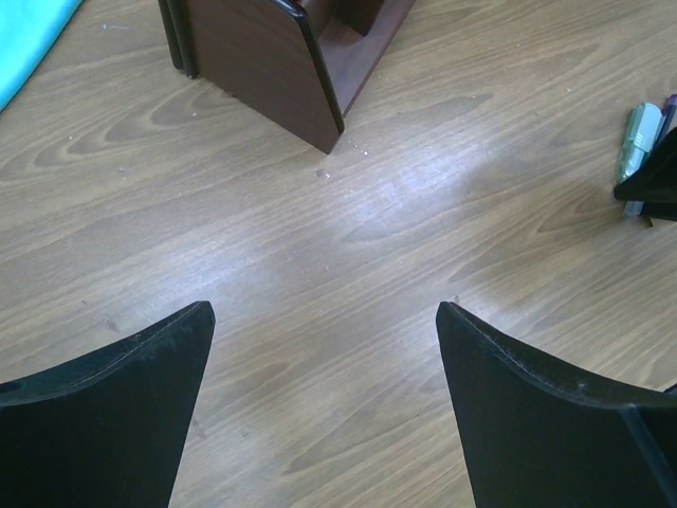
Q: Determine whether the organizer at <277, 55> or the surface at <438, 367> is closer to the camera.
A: the organizer at <277, 55>
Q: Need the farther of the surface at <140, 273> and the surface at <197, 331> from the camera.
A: the surface at <140, 273>
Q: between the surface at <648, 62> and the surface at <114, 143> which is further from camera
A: the surface at <648, 62>
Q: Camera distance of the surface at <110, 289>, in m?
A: approximately 0.298 m
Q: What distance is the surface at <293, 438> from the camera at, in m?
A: approximately 0.312 m
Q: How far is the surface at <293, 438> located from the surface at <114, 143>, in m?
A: approximately 0.260 m
